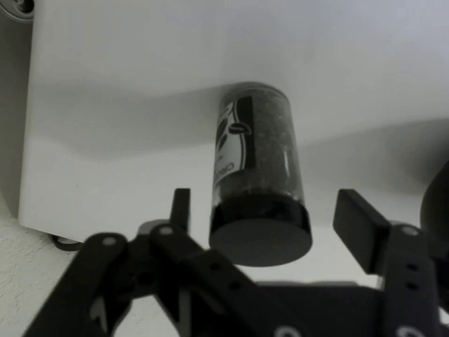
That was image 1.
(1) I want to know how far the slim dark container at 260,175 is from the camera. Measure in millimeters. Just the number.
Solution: 149
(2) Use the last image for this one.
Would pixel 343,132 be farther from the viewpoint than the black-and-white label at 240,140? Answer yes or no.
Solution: yes
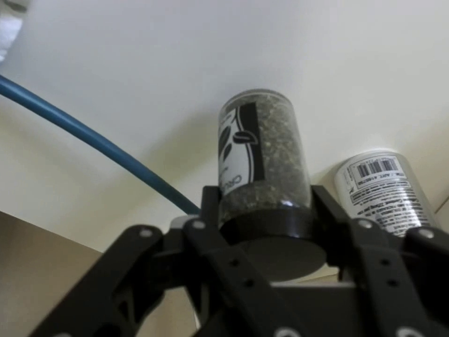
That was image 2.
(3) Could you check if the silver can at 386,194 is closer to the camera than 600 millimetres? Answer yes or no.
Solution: yes
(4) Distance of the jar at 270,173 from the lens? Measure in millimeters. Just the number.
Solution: 149
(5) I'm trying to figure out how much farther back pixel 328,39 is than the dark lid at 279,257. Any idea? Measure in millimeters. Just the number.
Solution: 42
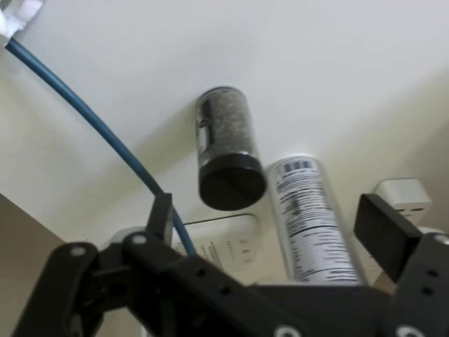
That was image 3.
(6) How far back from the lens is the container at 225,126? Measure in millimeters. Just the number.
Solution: 236
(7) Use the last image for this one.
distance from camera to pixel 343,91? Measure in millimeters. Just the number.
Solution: 290
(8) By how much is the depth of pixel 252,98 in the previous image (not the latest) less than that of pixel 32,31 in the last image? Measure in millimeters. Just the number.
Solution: 47
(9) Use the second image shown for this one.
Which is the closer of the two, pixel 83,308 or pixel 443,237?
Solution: pixel 83,308
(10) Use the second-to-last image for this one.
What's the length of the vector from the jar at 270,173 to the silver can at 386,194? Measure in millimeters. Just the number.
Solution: 136
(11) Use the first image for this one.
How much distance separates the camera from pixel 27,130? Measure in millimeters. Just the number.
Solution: 228
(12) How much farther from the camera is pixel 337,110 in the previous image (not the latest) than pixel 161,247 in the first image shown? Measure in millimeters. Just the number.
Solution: 121
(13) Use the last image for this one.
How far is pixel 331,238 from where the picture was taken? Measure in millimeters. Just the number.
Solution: 272
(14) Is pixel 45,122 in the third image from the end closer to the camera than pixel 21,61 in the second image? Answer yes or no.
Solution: no
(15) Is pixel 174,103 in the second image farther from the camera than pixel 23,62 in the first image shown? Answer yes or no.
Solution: no
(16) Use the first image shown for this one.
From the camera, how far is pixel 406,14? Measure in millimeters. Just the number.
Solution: 163
